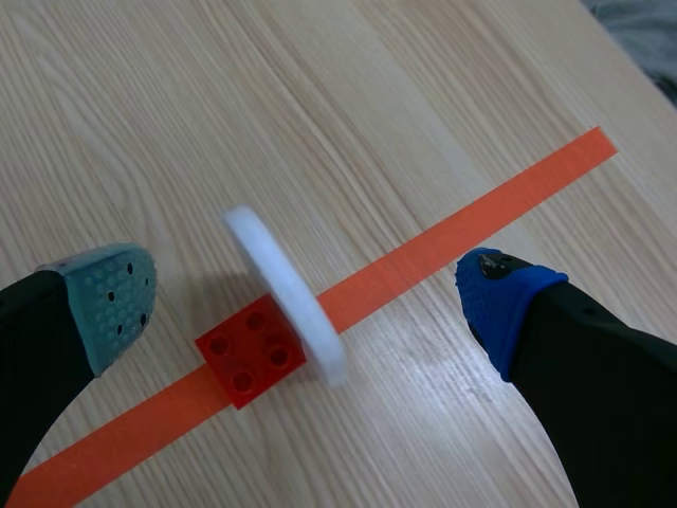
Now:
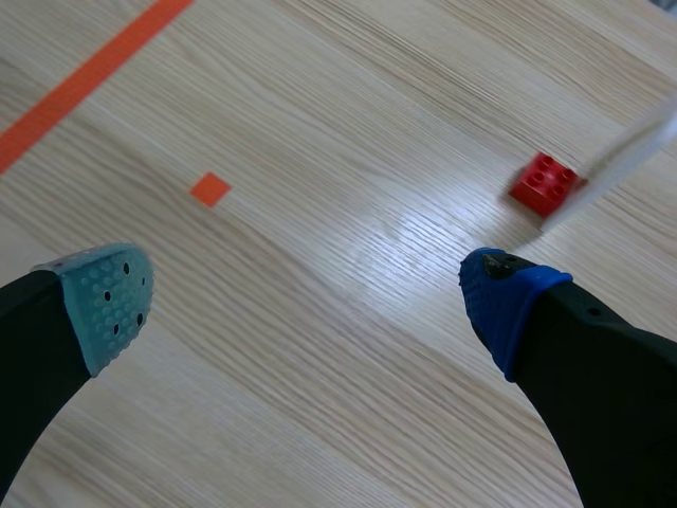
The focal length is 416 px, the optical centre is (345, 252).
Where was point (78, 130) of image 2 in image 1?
out of view
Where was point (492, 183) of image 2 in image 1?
out of view
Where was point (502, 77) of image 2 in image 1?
out of view
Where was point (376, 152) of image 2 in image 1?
out of view
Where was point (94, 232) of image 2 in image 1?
out of view
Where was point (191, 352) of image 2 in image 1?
out of view
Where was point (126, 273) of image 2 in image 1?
on the gripper
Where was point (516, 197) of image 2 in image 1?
out of view
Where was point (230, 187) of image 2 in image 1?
out of view
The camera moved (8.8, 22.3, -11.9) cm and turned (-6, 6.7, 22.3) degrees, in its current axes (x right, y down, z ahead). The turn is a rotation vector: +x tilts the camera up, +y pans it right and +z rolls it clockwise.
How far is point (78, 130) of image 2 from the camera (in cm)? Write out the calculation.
Match in image 1: out of view, so can't triangulate
Estimated depth: about 27.0 cm
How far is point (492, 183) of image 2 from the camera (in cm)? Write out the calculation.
Match in image 1: out of view, so can't triangulate
Estimated depth: about 31.6 cm
